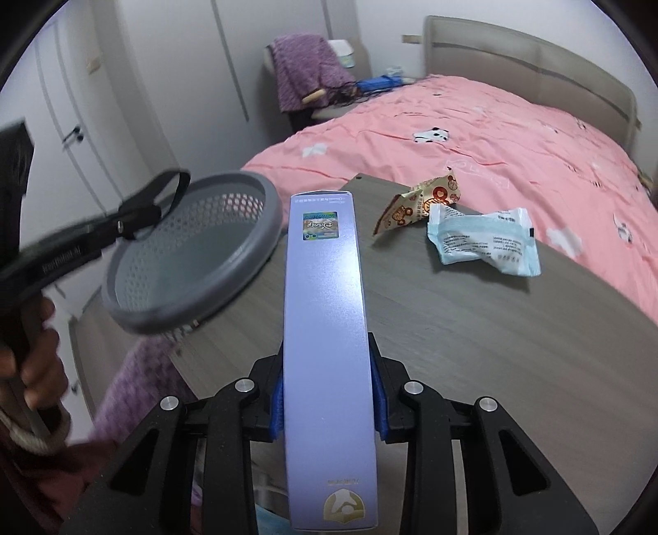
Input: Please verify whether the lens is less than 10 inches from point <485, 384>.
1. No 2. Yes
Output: 2. Yes
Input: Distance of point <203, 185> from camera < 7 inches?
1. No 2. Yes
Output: 1. No
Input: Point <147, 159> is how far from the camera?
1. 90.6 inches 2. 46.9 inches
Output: 2. 46.9 inches
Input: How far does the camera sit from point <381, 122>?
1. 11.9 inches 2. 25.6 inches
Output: 2. 25.6 inches
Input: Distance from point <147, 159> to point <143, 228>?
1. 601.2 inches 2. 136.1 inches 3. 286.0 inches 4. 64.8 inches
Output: 4. 64.8 inches
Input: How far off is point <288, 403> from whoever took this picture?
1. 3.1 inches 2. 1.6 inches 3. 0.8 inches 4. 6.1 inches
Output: 1. 3.1 inches
